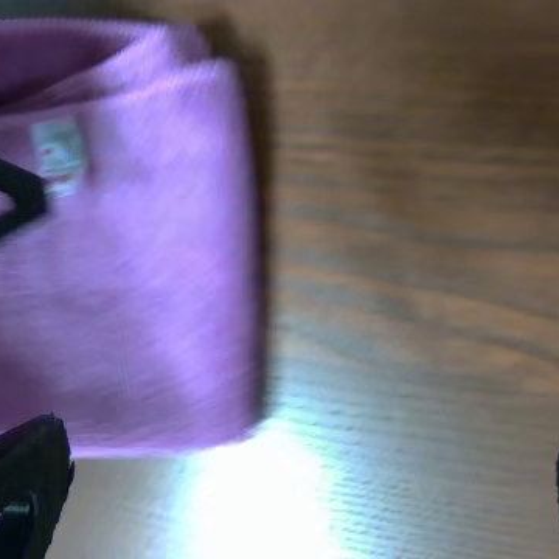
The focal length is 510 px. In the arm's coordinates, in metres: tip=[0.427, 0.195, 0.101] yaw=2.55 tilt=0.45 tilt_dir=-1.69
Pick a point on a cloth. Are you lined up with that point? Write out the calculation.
Cloth: pixel (89, 325)
Where the gripper would land: (370, 357)
Error right in the picture ≈ -0.124 m
Error up in the picture ≈ 0.008 m
Picture right, in the arm's axes = (cos(yaw), sin(yaw)) = (cos(2.55), sin(2.55)) = (-0.830, 0.558)
Picture up, in the arm's axes = (-sin(yaw), cos(yaw)) = (-0.558, -0.830)
Move = error right * picture right + error up * picture up = -0.124 * (-0.830, 0.558) + 0.008 * (-0.558, -0.830) = (0.098, -0.076) m
Goal = tip + move = (0.427, 0.195) + (0.098, -0.076) = (0.525, 0.119) m
Distance to move = sqrt(0.098^2 + (-0.076)^2) = 0.124 m
Lined up (within 0.02 m)? 0.124 >= 0.02, so no
